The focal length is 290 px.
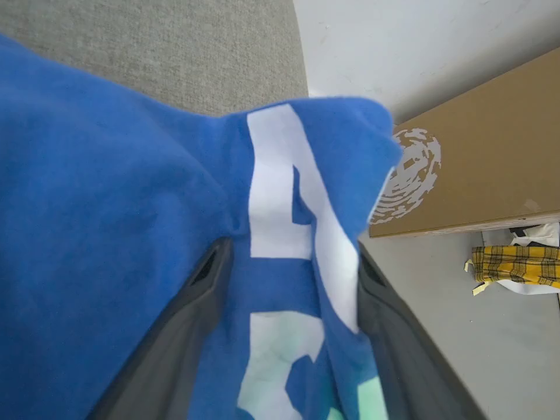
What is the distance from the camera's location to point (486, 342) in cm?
84.9

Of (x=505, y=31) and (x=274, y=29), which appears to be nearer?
(x=274, y=29)

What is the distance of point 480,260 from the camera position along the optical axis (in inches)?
35.83

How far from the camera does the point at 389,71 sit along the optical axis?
54.0cm

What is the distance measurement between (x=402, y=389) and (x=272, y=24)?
215mm

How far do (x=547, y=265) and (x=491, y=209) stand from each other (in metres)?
0.559

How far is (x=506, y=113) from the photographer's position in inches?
19.04

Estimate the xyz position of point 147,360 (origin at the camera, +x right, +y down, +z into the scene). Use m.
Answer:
(-0.029, 0.033, 0.061)

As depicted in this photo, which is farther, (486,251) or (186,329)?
(486,251)

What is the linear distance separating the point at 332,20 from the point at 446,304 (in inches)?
30.71

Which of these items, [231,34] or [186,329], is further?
[231,34]

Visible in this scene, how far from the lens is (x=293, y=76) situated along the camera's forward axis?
19.6 cm

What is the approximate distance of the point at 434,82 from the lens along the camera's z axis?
574 mm

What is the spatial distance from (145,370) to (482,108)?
0.642m

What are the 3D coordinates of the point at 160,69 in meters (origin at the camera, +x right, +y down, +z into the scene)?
(-0.054, -0.064, 0.136)

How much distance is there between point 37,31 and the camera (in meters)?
0.110

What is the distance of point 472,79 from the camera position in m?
0.566

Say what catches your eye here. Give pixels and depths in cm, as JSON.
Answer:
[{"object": "brown cardboard sheet", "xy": [499, 146], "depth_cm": 49.0}]
